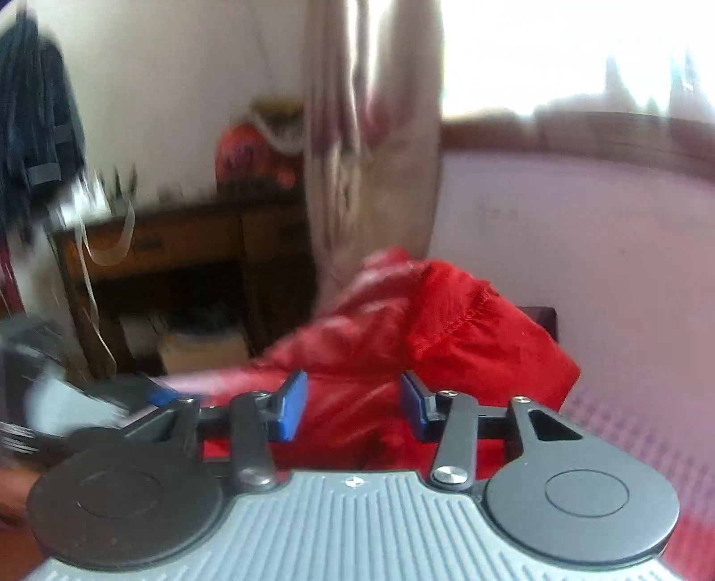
What is the direct line distance between the spot at (x=110, y=296) and the spot at (x=609, y=245)?
1. 103 inches 2. 224 inches 3. 47 inches
3. 47 inches
What's the camera depth reading for the spot at (x=529, y=102)?
1. 32 inches 2. 8 inches 3. 16 inches 4. 64 inches
3. 16 inches
The spot at (x=529, y=102) to the spot at (x=228, y=83), how far?
1. 46 inches 2. 78 inches 3. 16 inches 4. 27 inches
1. 46 inches
Which of these two is further from the camera: the spot at (x=328, y=230), the spot at (x=573, y=218)?
1. the spot at (x=573, y=218) 2. the spot at (x=328, y=230)
2. the spot at (x=328, y=230)
How far from the camera would you say the spot at (x=609, y=245) is?
1. 13 inches 2. 9 inches
1. 13 inches
